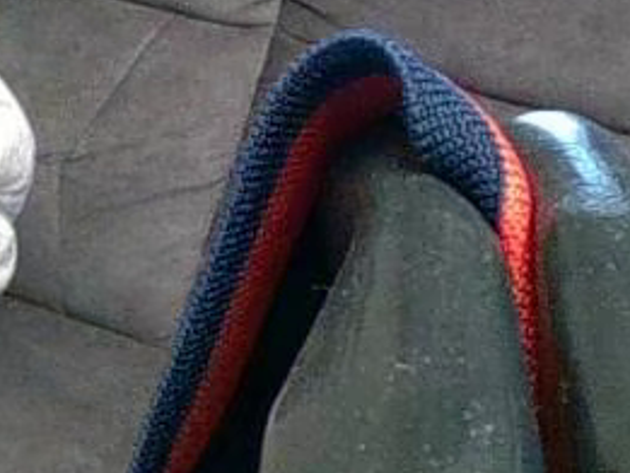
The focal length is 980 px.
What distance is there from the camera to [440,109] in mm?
82

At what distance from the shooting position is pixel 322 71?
8.7cm

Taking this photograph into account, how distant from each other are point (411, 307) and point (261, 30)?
0.868 metres

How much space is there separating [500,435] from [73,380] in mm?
764

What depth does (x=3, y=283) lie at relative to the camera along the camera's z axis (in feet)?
2.337

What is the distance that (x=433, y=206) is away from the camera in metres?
0.075

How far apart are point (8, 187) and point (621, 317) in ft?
2.295

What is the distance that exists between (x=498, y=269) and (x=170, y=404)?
4.6 centimetres

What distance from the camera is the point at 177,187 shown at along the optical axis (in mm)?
876

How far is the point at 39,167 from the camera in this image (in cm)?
86.3

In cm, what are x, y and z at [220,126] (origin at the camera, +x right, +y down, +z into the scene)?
(-8.5, -10.2, 88.3)

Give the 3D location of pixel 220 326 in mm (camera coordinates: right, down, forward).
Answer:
(-9, 9, 97)

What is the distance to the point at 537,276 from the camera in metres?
0.076

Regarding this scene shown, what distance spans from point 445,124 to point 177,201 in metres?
0.807

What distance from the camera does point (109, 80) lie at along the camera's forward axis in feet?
2.865

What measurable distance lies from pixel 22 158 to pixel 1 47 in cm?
19.1

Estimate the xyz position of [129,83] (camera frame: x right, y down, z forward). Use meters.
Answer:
(-0.167, -0.140, 0.875)

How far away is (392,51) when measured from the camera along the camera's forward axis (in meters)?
0.082
